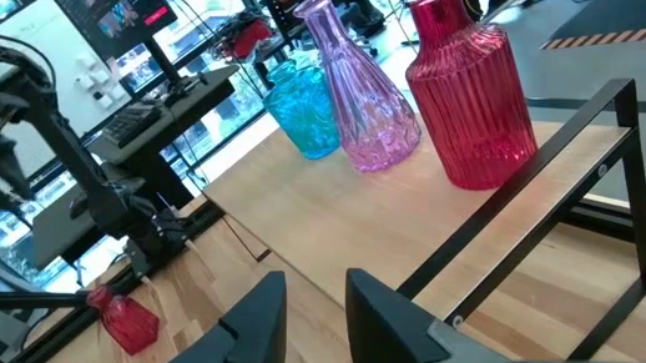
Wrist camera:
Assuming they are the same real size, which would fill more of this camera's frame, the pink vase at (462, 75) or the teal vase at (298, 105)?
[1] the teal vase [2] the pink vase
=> 2
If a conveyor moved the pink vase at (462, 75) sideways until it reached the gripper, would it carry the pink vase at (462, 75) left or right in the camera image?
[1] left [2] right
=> 1
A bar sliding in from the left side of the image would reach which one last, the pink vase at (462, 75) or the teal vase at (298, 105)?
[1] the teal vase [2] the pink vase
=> 2
